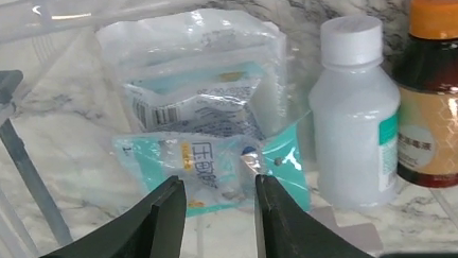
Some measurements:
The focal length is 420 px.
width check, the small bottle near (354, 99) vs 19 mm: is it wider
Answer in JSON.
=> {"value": true}
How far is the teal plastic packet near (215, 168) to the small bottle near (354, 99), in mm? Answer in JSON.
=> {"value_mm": 74}
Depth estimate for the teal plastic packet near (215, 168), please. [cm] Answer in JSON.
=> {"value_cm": 19.8}
